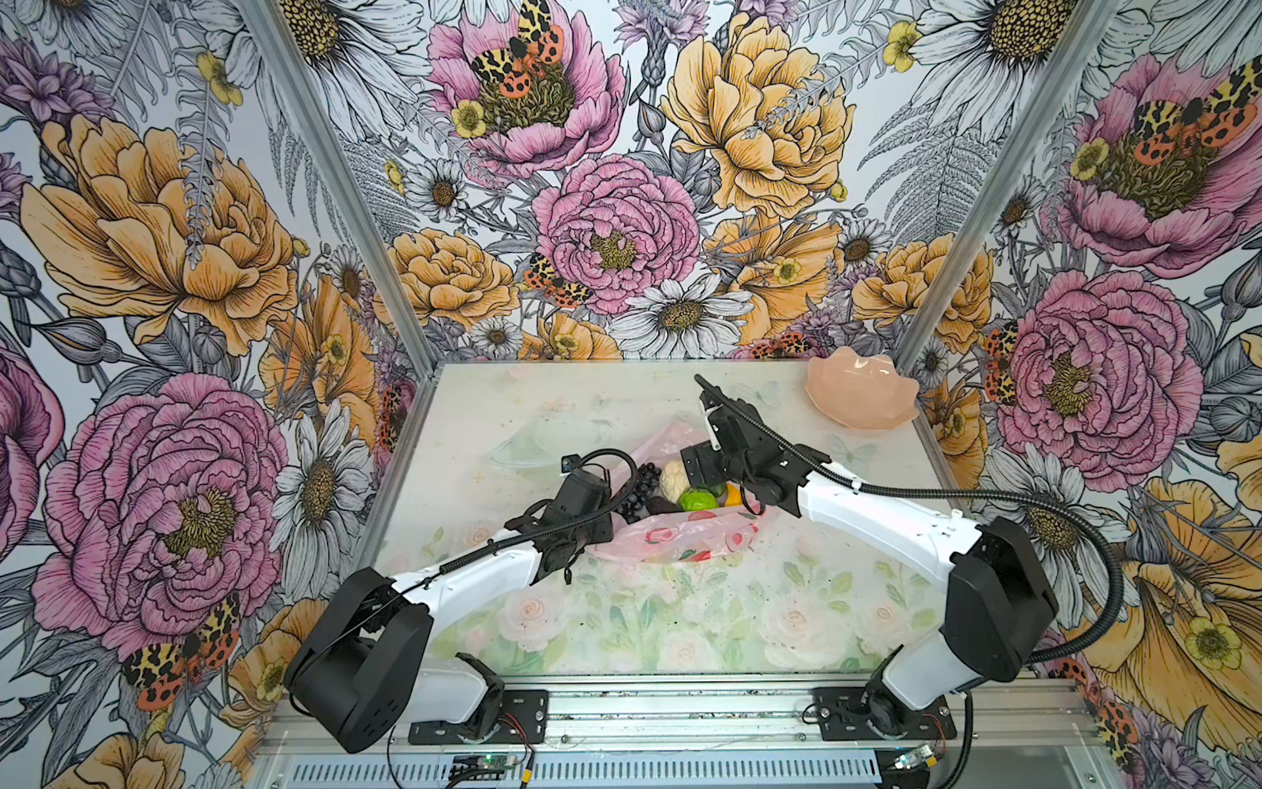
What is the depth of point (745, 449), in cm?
65.2
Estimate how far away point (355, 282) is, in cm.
97.9
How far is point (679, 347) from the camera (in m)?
1.25
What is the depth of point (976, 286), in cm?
101.3
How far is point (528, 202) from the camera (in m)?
0.96
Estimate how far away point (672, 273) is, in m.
1.09
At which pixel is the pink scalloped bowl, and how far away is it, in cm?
(861, 392), 113.8 cm
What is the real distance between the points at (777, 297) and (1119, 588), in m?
0.82
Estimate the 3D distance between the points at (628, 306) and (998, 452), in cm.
80.9
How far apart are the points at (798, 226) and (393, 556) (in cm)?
100.9
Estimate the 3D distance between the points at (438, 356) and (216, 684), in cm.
78.5
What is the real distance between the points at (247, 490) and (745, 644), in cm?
78.8
